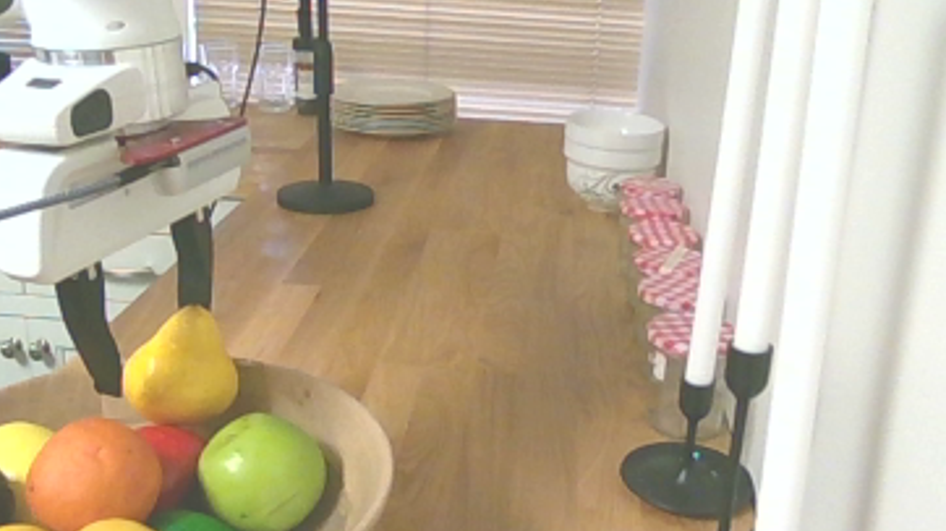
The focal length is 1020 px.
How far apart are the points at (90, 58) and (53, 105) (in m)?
0.042
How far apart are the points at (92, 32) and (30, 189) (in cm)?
9.7
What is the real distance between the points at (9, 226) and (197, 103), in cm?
15.9
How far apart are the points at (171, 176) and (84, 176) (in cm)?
7.3
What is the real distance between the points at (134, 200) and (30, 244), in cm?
8.4
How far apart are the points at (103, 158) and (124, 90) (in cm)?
4.6
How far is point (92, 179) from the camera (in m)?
0.609
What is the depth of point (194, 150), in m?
0.689
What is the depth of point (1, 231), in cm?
57.5
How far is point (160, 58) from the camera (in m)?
0.609
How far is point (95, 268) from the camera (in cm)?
62.6
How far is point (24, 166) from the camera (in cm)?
56.3
